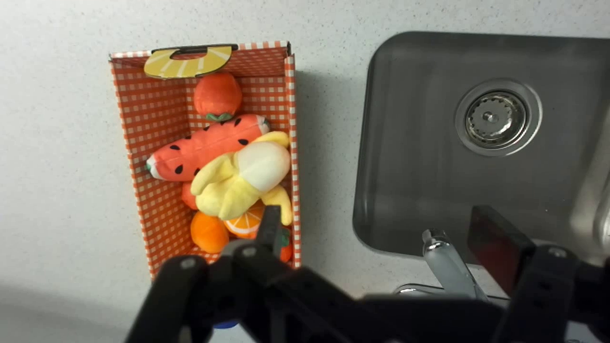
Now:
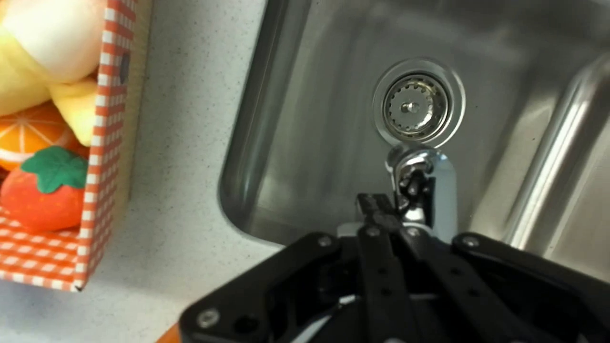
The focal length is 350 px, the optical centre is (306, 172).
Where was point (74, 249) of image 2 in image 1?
hidden
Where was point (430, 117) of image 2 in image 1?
[510, 122]
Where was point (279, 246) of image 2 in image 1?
[399, 255]
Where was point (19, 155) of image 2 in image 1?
[247, 229]
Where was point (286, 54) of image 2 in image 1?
[378, 105]
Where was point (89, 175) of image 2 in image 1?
[296, 244]
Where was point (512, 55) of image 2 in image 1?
[582, 59]
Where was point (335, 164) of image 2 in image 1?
[431, 176]
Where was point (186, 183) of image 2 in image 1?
[332, 223]
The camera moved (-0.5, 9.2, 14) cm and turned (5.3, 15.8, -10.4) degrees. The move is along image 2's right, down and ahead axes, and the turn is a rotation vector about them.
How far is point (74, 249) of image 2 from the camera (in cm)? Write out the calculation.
Same point in image 1: hidden, so can't triangulate
Depth by eye ≈ 22.3 cm
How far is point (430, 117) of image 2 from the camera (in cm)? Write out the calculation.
Same point in image 1: (510, 122)
Lens distortion: small
With the camera's turn undone = (510, 122) rotated by (-5.3, -15.8, 10.4) degrees = (398, 184)
Parallax in y = 184 - 117 = 67 px
Pixels from centre = 184 - 172 = 12 px
Depth = (focal length * move down - pixels from centre * move ahead) / parallax = (350 * 9.2 - 12 * 14) / 67 = (3220 - 168) / 67 = 3052 / 67 = 45.6 cm
